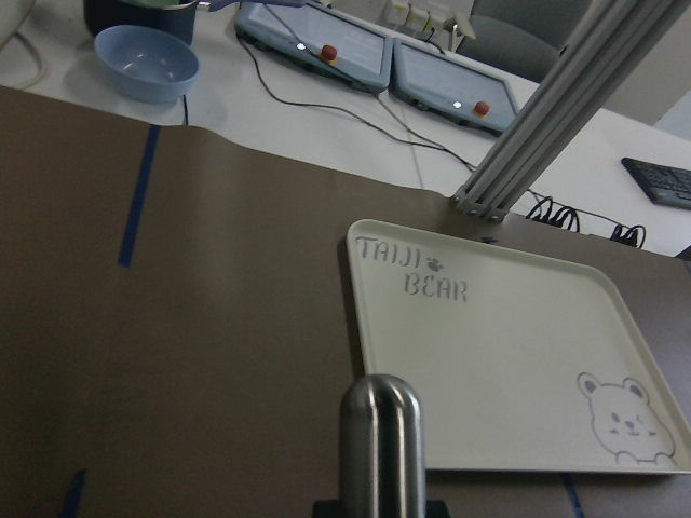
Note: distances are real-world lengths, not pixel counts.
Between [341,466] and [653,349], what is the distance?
0.647 metres

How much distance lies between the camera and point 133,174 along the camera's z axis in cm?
49.1

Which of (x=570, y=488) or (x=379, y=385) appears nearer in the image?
(x=379, y=385)

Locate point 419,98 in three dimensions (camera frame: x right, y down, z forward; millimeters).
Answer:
(140, -313, 962)

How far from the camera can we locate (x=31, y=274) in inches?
15.36

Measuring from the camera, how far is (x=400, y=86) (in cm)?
97.0

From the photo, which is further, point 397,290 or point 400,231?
point 400,231

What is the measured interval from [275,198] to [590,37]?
360mm

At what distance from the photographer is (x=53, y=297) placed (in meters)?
0.385

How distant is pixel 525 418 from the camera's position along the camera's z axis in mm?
485

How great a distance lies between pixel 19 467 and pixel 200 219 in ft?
0.825

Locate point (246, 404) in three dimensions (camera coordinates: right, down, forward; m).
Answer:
(-0.077, 0.111, 0.391)

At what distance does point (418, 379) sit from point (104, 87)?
1.922 feet

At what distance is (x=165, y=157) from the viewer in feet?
1.688

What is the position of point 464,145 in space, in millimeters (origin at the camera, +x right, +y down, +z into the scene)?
(229, -225, 967)

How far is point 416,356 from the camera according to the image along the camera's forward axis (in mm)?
480

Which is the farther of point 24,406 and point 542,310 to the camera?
point 542,310

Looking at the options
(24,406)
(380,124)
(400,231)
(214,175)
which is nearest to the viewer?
(24,406)

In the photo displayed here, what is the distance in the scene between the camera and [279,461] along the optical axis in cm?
37.3

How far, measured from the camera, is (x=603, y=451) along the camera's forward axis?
1.622 feet

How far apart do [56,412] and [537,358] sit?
451mm

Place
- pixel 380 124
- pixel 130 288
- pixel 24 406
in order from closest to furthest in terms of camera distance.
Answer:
pixel 24 406
pixel 130 288
pixel 380 124

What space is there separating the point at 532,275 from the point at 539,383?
15.8 cm
